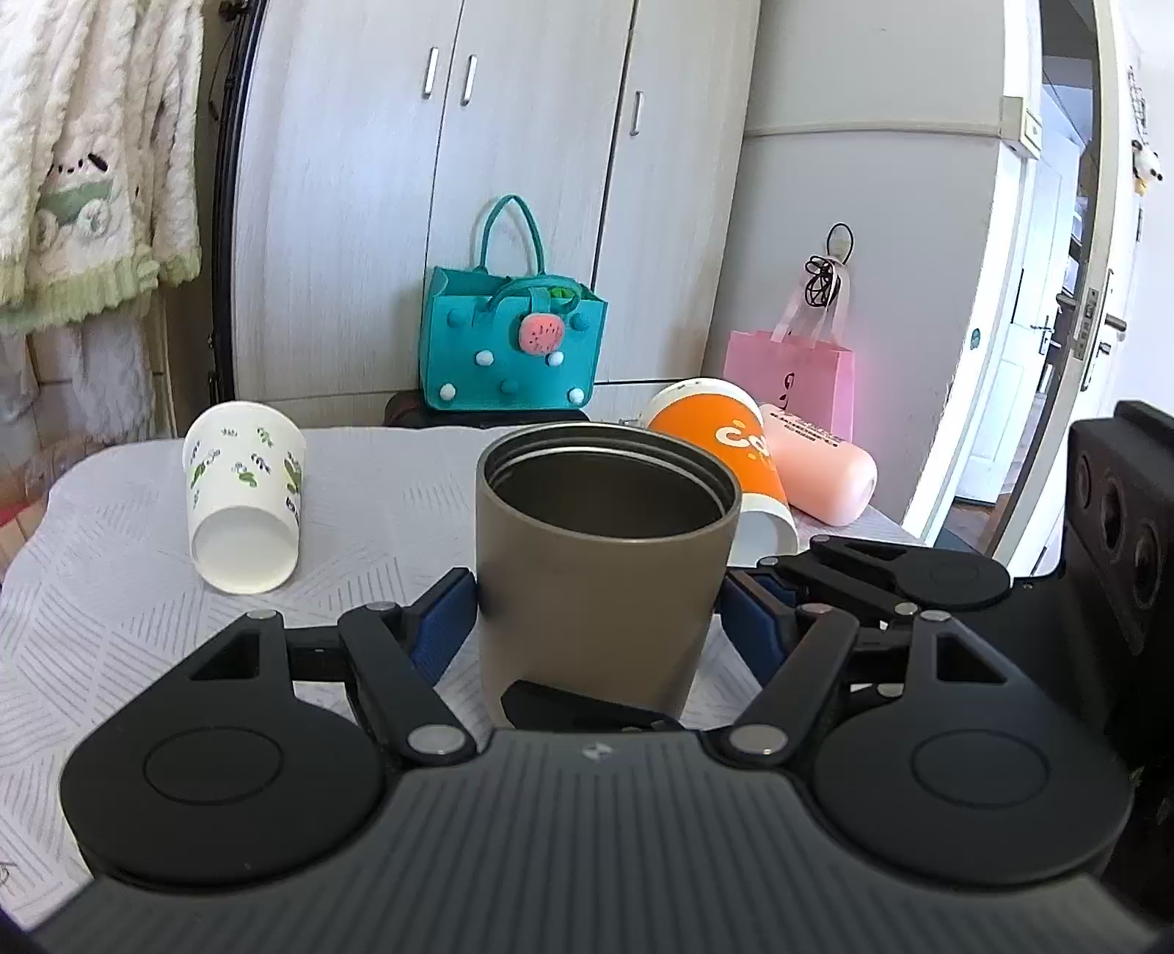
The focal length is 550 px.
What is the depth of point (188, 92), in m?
0.52
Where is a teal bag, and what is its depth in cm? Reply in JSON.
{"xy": [499, 343], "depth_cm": 84.7}
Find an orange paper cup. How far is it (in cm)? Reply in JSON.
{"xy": [715, 415], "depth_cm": 33.1}
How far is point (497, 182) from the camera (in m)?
0.92
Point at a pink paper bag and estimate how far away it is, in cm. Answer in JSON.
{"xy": [789, 369], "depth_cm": 102.0}
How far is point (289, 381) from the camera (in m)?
0.88
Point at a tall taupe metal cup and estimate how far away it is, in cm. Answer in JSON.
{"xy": [609, 584], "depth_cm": 12.3}
